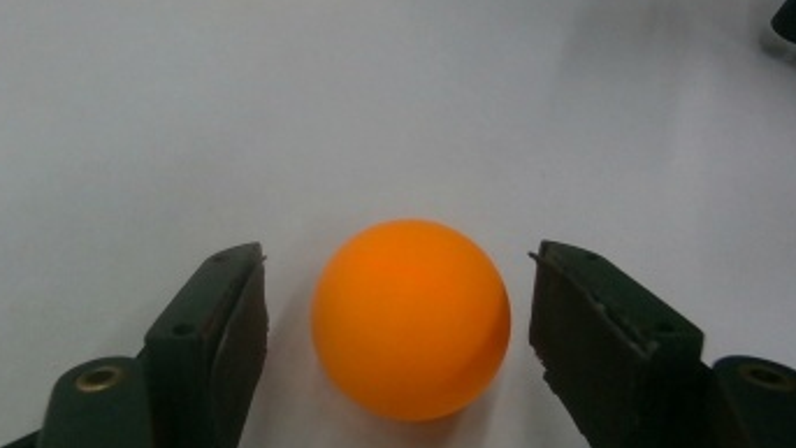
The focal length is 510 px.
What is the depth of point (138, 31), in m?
0.18
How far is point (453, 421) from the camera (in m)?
0.11
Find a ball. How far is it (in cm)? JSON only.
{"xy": [409, 319], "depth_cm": 8.9}
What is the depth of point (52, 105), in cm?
15.4
